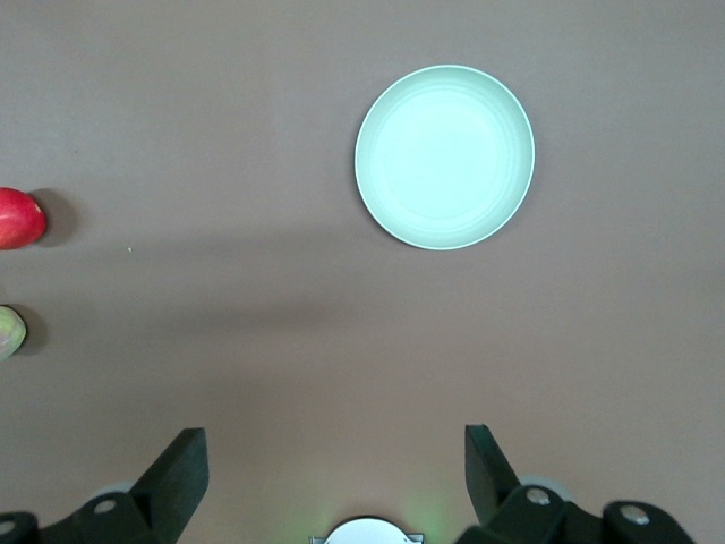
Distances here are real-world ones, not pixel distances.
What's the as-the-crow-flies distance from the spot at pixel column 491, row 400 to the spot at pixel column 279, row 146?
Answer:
46.4 centimetres.
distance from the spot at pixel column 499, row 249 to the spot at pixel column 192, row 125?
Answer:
43.1 centimetres.
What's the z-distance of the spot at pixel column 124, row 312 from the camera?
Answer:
61.5 centimetres.
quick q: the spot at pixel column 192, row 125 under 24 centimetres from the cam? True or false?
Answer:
False.
